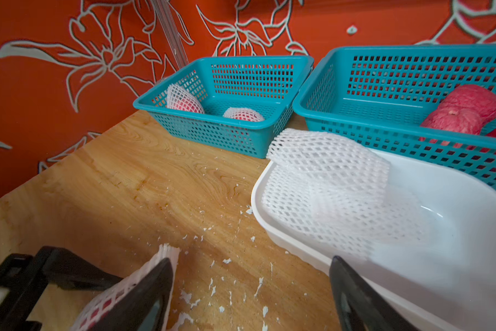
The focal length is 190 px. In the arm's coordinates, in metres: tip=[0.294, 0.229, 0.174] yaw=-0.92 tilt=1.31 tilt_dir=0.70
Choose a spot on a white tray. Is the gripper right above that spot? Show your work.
White tray: pixel (451, 284)
Where the gripper would land: (277, 328)
Gap right in the picture ≈ 0.187 m
Gap up in the picture ≈ 0.031 m
Picture right, in the arm's axes = (cos(yaw), sin(yaw)) = (cos(-0.92), sin(-0.92)) = (0.606, -0.796)
Picture up, in the arm's axes = (-sin(yaw), cos(yaw)) = (0.796, 0.606)
Move = gap right × picture right + gap up × picture up = 0.187 × (0.606, -0.796) + 0.031 × (0.796, 0.606) = (0.138, -0.130) m
Target = tip + move = (0.294, 0.229) + (0.138, -0.130) = (0.432, 0.099) m
Length of the move = √(0.138² + (-0.130)²) = 0.190 m
Lined up (within 0.02 m)? 0.190 ≥ 0.02, so no
